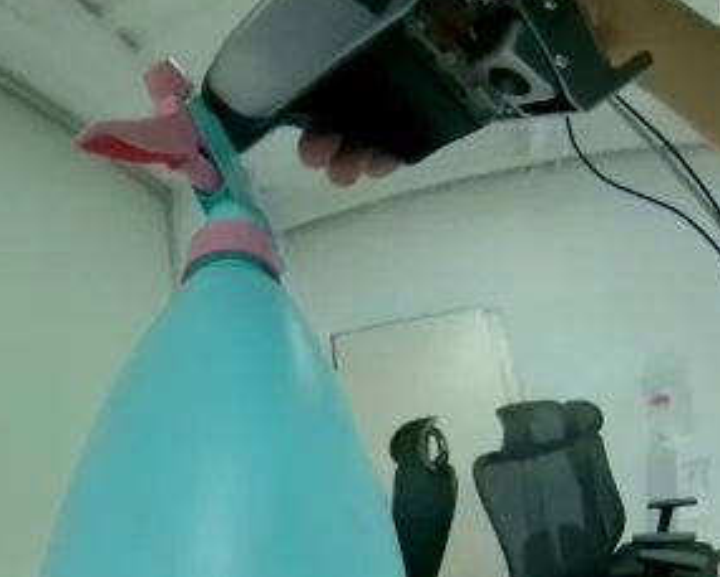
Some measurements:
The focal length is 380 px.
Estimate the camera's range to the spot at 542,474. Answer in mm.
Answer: 1261 millimetres
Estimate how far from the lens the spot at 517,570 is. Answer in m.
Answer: 1.004 metres
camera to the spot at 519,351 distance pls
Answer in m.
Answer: 2.448 metres
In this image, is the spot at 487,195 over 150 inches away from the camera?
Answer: Nope
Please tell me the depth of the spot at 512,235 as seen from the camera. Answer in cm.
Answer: 275.9 centimetres
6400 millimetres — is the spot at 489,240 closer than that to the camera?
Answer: Yep
